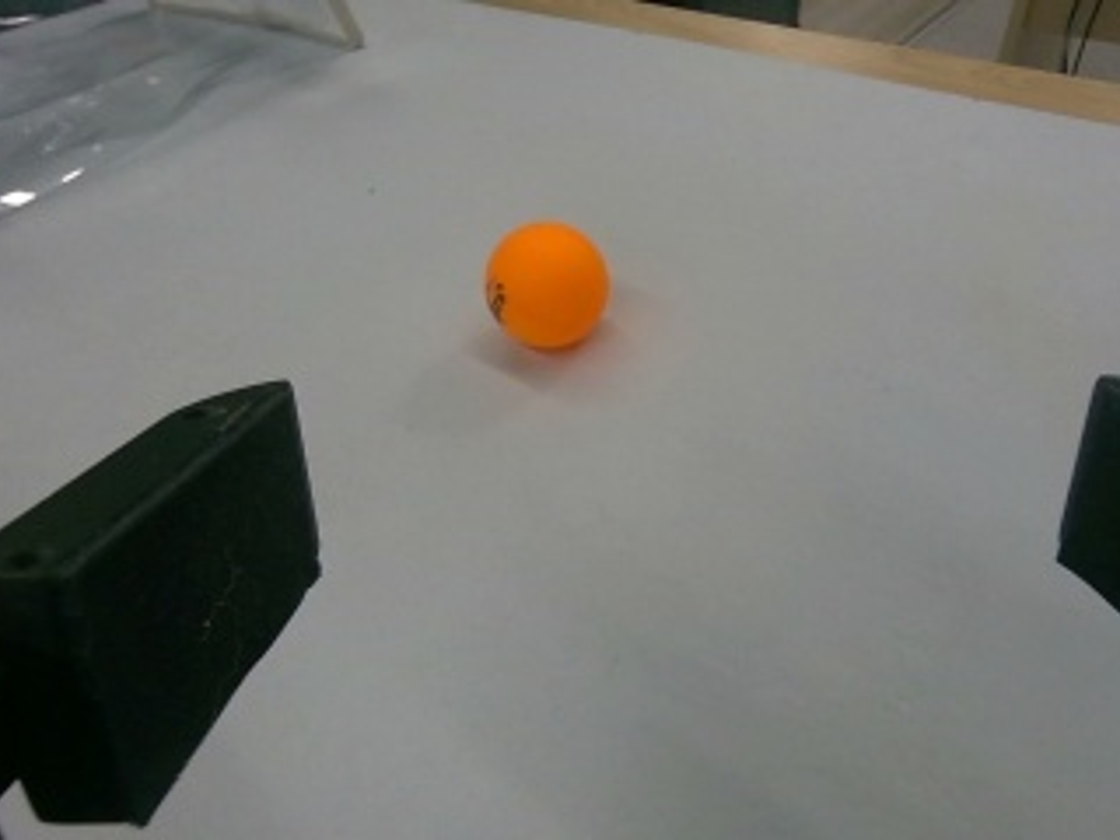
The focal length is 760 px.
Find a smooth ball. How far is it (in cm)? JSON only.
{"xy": [547, 285], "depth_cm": 23.3}
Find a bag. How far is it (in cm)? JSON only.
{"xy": [50, 106], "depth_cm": 42.6}
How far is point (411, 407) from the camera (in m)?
0.242
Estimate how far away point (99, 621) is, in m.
0.057
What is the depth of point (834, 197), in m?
0.315
